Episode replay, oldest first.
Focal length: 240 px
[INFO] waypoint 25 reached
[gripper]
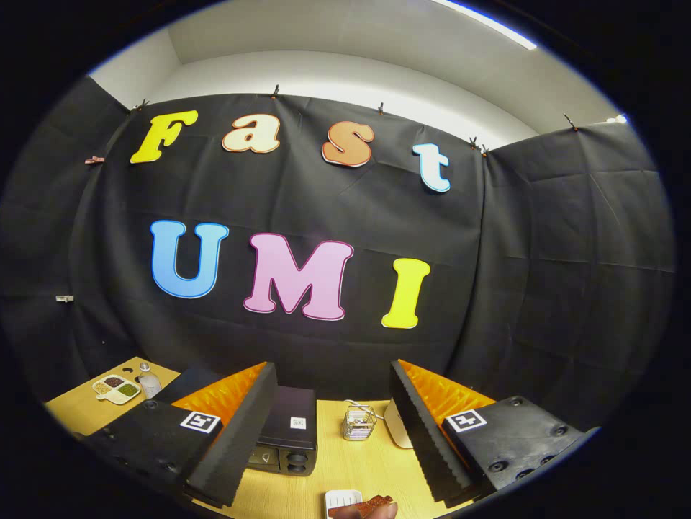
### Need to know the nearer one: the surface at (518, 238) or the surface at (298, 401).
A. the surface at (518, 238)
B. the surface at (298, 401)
B

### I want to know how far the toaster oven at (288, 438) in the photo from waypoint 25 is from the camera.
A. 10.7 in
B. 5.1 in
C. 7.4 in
A

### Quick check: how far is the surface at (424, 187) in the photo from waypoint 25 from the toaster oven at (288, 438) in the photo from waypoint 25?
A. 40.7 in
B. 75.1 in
A

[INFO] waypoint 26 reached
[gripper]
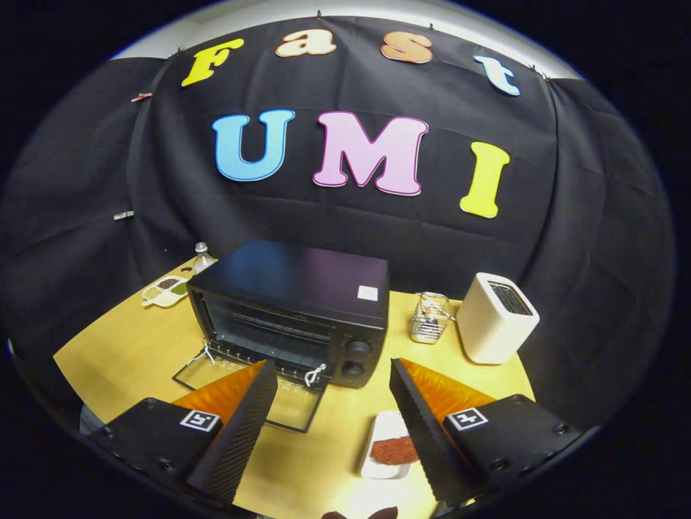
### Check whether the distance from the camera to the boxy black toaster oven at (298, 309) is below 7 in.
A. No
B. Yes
A

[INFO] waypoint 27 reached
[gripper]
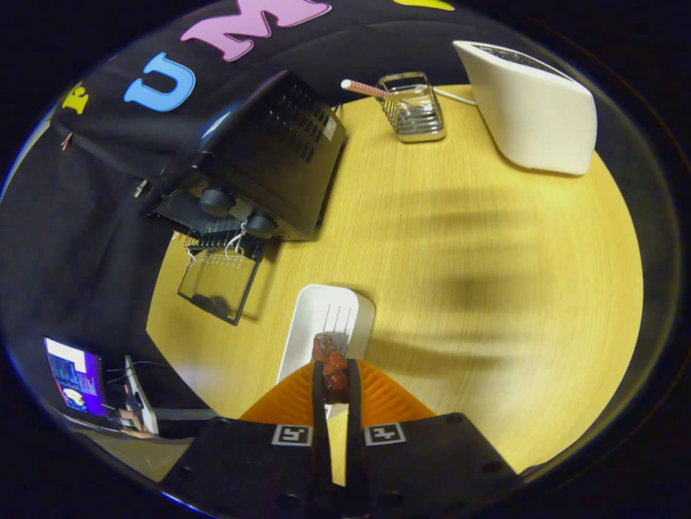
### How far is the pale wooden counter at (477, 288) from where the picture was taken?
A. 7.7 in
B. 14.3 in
A

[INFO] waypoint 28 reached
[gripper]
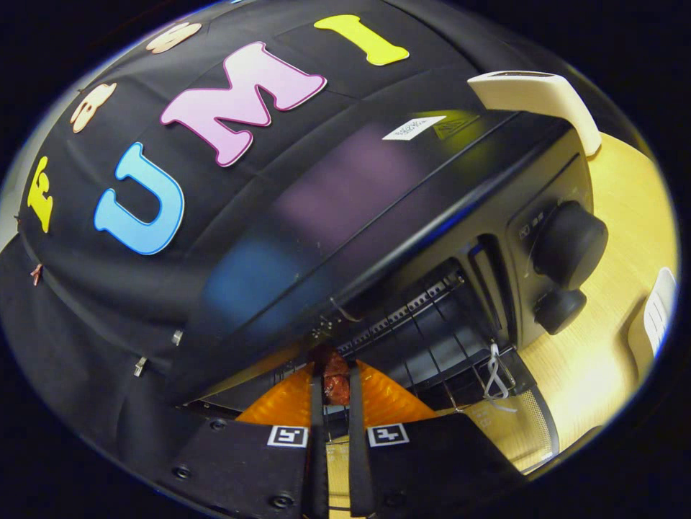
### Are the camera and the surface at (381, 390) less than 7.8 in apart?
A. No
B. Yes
B

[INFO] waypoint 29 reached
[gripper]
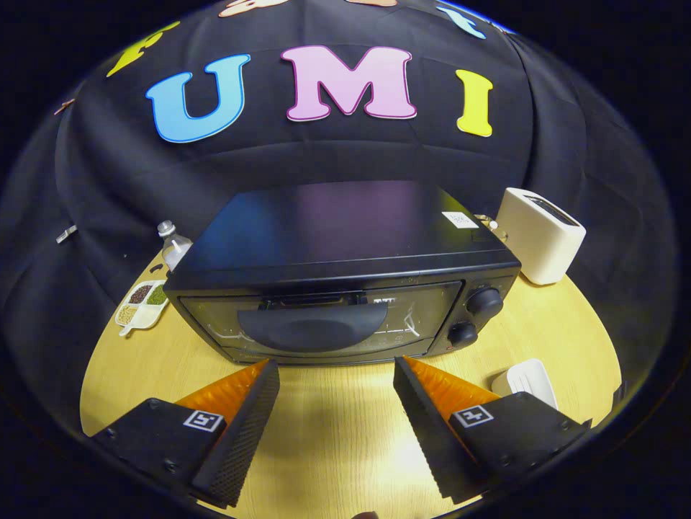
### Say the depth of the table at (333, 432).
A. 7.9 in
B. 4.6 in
A

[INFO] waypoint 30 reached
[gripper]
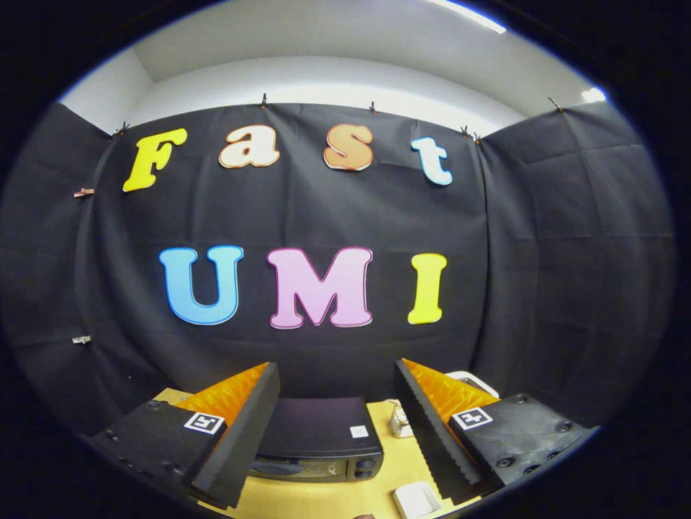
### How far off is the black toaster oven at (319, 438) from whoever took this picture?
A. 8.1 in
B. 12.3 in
B

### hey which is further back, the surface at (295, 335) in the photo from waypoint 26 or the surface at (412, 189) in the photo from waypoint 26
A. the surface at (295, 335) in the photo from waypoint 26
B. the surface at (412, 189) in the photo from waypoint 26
B

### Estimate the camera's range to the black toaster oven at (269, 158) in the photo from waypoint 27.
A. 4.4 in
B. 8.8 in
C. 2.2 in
B

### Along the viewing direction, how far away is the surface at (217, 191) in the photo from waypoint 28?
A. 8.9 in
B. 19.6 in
B

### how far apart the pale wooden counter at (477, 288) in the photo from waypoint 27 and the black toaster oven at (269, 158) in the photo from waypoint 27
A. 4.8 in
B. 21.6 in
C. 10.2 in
C

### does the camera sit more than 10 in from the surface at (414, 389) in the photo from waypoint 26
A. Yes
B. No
B

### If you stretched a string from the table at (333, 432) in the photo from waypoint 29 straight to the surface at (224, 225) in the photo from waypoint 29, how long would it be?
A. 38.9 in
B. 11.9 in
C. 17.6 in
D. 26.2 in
B

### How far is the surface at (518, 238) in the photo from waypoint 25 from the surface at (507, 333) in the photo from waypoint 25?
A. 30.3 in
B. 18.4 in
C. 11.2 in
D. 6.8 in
B

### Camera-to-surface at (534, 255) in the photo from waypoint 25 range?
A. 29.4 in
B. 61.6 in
A

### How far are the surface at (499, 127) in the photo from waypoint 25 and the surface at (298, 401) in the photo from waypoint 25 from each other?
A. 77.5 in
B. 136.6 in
A

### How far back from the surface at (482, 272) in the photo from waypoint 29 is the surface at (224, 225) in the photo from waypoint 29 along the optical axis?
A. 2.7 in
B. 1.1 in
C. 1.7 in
A

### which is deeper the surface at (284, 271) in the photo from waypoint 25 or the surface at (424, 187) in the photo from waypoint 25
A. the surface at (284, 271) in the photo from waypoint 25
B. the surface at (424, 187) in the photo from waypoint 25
B

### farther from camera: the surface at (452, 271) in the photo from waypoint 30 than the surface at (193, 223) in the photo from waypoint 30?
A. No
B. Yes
B

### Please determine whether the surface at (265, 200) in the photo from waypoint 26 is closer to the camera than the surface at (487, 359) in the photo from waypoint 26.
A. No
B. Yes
A

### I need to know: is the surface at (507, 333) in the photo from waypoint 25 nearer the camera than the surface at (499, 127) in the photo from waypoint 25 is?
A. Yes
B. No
A

